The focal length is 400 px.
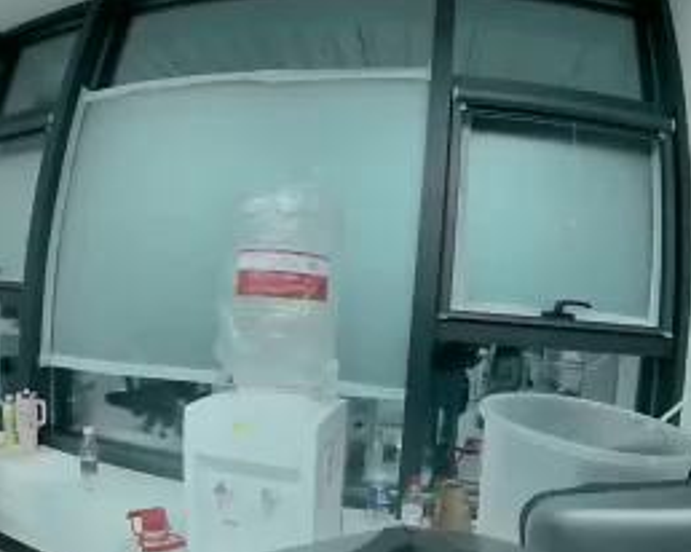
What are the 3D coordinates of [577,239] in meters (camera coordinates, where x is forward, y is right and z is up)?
(1.287, 0.808, 0.146)

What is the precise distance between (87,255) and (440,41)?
5.464ft

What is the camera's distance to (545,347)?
120.1 cm

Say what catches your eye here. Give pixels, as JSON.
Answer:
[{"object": "cup", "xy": [585, 454]}]

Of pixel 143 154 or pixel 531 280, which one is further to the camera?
pixel 143 154

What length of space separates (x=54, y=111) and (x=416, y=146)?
1649 millimetres

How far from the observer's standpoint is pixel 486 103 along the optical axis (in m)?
1.33

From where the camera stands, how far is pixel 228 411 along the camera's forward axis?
2.591 feet

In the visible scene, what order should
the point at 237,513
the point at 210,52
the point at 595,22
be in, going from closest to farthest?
1. the point at 237,513
2. the point at 595,22
3. the point at 210,52

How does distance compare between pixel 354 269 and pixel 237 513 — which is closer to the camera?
pixel 237 513

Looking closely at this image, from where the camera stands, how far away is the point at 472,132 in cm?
139.8

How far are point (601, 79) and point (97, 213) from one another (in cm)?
217.4

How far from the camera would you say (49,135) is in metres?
1.67

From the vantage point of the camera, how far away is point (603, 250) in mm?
1264

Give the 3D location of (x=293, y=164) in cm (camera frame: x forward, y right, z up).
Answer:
(152.1, -19.8, 41.7)

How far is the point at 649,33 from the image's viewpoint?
4.432ft

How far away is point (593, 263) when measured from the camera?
1.27m

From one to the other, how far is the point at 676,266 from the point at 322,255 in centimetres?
122.2
